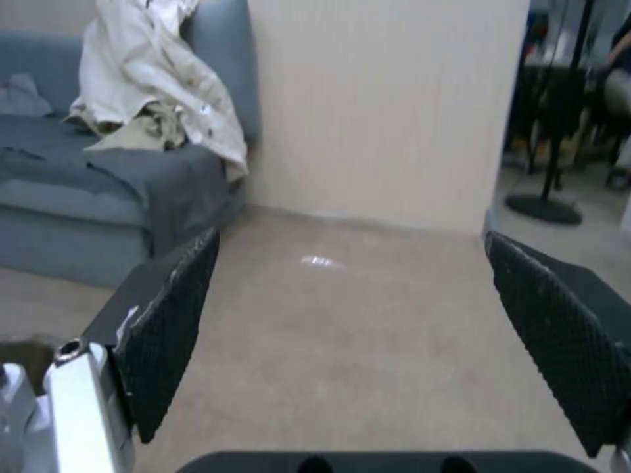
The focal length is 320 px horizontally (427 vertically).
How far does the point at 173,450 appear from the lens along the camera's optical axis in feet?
1.820

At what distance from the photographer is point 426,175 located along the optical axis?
1.432 meters

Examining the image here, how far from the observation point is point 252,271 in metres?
1.084

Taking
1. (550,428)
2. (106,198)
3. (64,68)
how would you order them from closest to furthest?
1. (550,428)
2. (106,198)
3. (64,68)

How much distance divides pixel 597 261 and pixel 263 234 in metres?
1.397

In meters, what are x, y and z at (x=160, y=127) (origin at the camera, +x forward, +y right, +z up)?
(1.106, -0.531, 0.293)

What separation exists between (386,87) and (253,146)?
2.050 feet

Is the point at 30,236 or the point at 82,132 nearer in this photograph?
the point at 30,236

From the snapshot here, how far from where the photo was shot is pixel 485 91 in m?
1.315

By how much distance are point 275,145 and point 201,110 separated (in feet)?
1.313

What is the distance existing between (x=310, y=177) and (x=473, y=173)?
721 millimetres

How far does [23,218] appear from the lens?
0.928 m

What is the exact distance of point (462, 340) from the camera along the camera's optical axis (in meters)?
0.870

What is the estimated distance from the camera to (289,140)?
147.0 cm

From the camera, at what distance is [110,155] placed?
0.922m

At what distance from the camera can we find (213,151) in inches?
45.76

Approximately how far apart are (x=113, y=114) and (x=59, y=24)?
677 millimetres

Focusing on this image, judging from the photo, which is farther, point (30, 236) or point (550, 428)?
point (30, 236)

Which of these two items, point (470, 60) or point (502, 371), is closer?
point (502, 371)

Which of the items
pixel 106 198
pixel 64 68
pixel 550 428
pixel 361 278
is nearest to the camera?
pixel 550 428

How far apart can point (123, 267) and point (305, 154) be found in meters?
0.832

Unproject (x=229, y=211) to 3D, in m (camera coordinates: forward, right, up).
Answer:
(1.406, -0.371, 0.092)

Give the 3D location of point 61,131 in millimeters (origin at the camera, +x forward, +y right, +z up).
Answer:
(1146, -907, 293)
